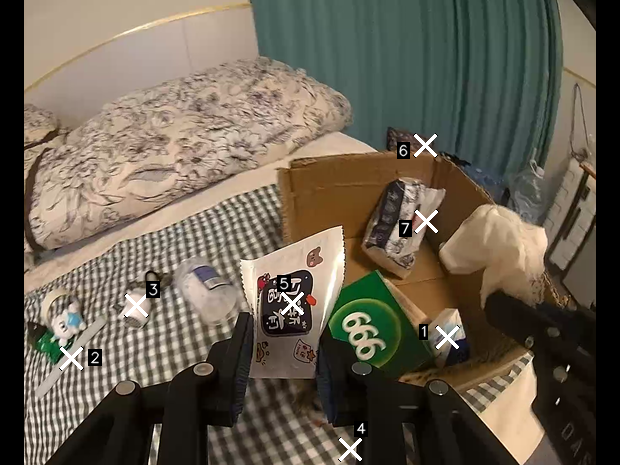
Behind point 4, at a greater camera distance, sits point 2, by 5.5 cm.
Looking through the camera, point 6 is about 177.0 cm away.
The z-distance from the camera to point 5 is 9.9 cm.
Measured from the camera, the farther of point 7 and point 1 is point 7.
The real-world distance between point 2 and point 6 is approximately 215.9 cm.
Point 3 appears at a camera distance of 29.9 cm.
